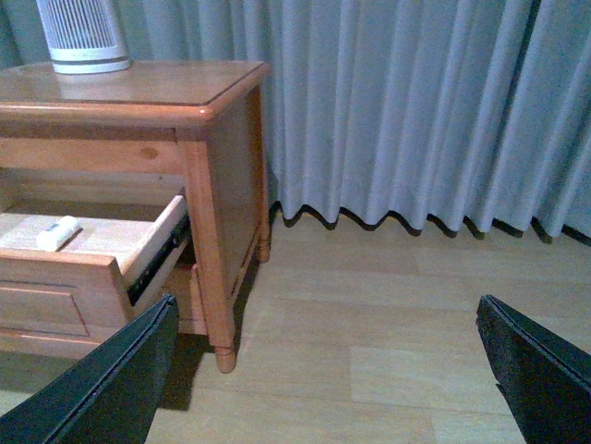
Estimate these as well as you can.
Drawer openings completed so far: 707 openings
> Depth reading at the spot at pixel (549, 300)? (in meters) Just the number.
0.885
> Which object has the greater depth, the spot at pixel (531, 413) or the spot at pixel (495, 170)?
spot at pixel (495, 170)
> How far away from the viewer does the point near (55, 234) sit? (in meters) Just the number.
0.506
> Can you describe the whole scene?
A brown wooden desk stands on the left with a drawer pulled open and a small white object inside it, and the bottom of a white ribbed cylinder shows on the desktop. Behind it hangs a long blue-grey curtain, and the pale floor to the right is bare. Two dark gripper fingers reach in from the bottom corners.
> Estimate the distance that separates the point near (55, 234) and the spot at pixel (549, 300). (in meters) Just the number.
1.038
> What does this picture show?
It shows a wooden desk with an open drawer holding a small white object, in a room with a blue-grey curtain.
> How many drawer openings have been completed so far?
So far, 707 drawer openings have been completed.
